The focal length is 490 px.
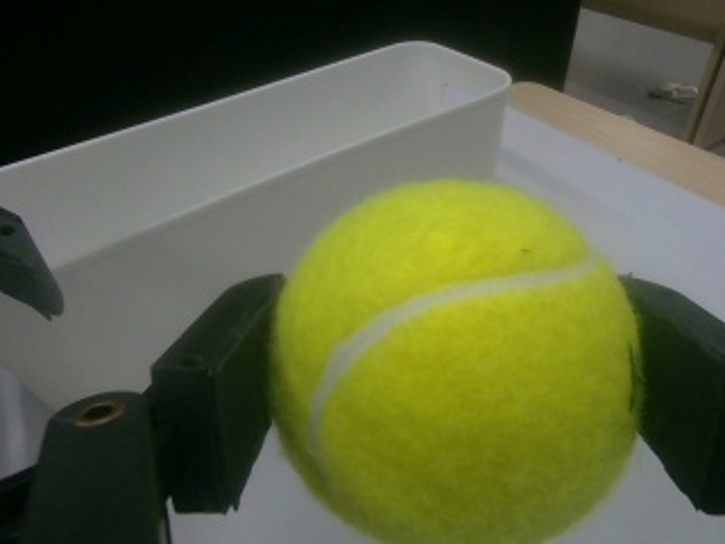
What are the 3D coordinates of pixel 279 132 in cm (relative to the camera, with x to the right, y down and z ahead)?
(-4.9, -8.4, 30.2)

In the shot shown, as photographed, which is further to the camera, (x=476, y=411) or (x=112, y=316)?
(x=112, y=316)

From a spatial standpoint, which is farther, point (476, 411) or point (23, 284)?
point (23, 284)

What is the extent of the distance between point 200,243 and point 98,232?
0.318 feet

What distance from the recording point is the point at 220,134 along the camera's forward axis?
11.21 inches

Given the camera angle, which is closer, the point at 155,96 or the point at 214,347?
the point at 214,347

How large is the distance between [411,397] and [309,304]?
0.022 metres

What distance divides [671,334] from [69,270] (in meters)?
0.193

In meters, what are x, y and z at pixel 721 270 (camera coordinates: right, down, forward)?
(0.212, -0.001, 0.273)

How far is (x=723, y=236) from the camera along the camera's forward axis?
29.5cm

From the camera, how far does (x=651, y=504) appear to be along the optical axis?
18.8cm

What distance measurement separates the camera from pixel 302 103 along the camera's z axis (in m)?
0.301

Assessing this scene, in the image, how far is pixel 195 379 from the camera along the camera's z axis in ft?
0.211

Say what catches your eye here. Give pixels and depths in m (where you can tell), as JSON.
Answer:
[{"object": "white bin", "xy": [239, 180]}, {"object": "tennis ball", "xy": [456, 363], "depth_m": 0.066}]

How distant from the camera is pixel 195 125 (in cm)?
27.6

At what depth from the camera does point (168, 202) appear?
28.6 centimetres

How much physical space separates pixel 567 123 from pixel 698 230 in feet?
0.657

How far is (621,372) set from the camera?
74 millimetres
